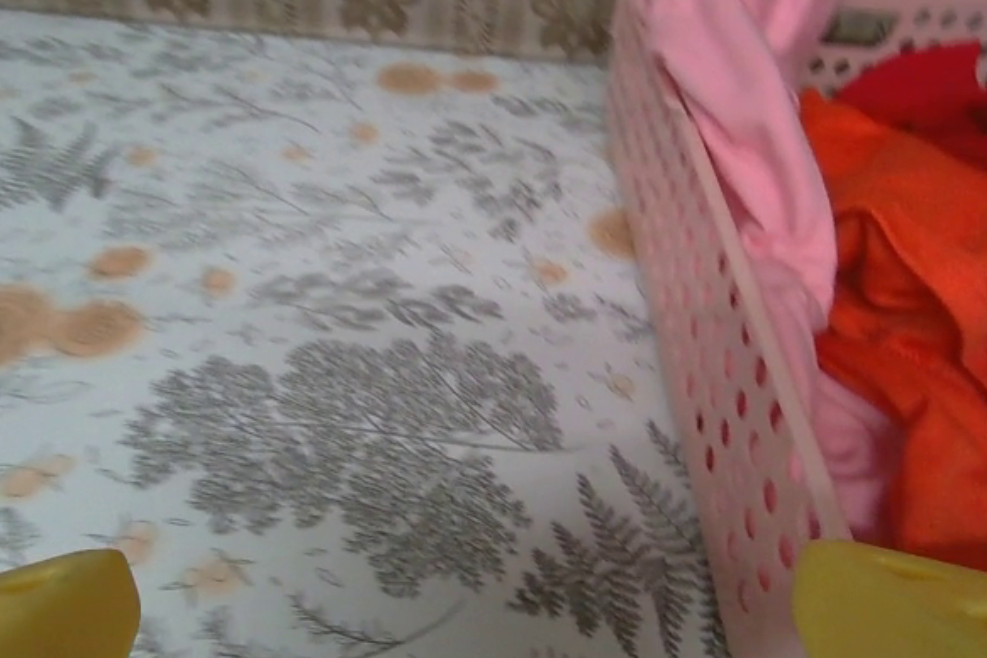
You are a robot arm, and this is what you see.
Could you estimate how far the orange-yellow cloth at column 906, row 341 is from the camera? No need to be exact. Around 219 mm.
Give me the side offset to the orange-yellow cloth at column 906, row 341, measured from the fingertips. No need to be exact. Right by 149 mm.
